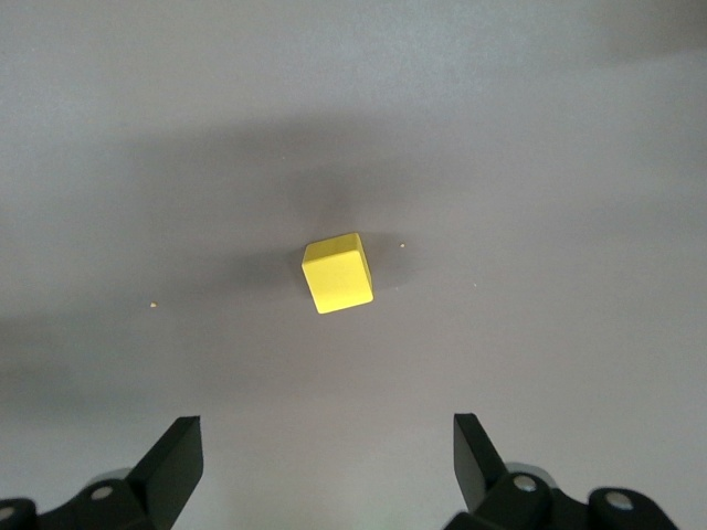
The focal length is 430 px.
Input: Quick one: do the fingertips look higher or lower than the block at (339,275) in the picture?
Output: lower
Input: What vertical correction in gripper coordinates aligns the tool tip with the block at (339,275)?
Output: up 3.0cm
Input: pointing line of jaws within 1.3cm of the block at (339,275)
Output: no
